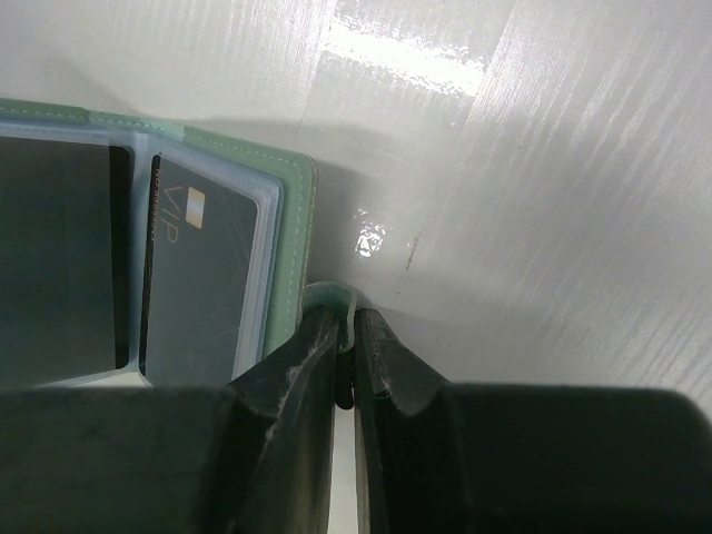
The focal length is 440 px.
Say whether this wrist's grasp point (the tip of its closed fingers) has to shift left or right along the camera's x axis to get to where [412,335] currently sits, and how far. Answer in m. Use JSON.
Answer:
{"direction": "right", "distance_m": 0.021}

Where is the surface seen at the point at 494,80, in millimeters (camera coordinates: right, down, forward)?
(38, -53, 121)

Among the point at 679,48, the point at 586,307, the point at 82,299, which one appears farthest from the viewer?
the point at 82,299

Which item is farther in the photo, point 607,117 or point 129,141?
point 129,141

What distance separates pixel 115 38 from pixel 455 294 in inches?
5.56

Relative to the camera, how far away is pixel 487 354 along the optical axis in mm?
144

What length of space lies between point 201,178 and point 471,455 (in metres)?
0.126

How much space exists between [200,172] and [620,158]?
12.3 centimetres

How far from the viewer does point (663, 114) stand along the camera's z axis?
11.5 centimetres

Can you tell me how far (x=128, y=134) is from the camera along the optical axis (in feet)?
0.483

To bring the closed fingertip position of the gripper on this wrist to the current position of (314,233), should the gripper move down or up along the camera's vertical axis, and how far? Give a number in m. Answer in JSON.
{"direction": "up", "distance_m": 0.030}

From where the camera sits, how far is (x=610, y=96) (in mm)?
116

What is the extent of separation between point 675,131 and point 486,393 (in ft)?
0.398

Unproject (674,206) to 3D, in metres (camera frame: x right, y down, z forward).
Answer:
(0.089, -0.017, 0.121)

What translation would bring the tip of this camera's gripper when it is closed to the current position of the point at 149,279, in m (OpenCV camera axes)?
(-0.075, -0.014, 0.011)

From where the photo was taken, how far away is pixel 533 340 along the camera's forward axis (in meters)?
0.140

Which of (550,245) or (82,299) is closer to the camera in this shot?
(550,245)

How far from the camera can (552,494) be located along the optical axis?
0.028 m

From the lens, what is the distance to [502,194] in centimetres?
12.9

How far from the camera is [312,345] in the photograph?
103 mm

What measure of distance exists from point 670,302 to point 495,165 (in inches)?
2.60

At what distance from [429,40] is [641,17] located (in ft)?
0.175

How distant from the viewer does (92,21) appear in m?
0.142

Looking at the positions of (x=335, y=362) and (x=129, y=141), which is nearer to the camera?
(x=335, y=362)

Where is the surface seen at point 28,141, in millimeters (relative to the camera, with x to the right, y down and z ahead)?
(-103, -40, 133)

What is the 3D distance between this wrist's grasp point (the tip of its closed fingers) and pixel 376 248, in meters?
0.027

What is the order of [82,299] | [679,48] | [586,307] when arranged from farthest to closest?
[82,299]
[586,307]
[679,48]
